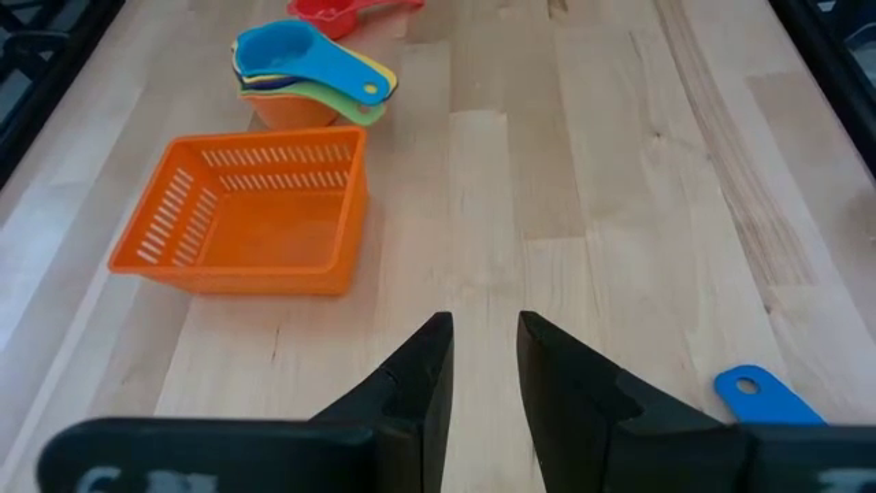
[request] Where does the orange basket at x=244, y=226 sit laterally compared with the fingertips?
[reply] 16.6 cm to the left
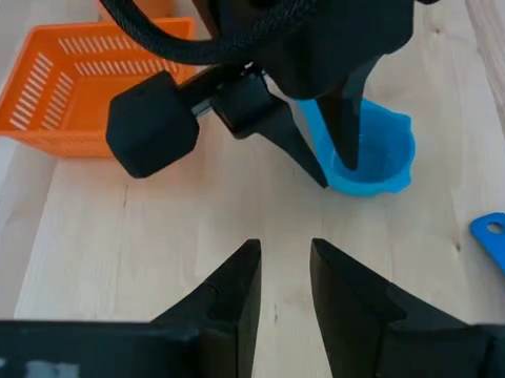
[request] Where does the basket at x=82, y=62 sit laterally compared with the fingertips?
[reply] 17.3 cm to the left
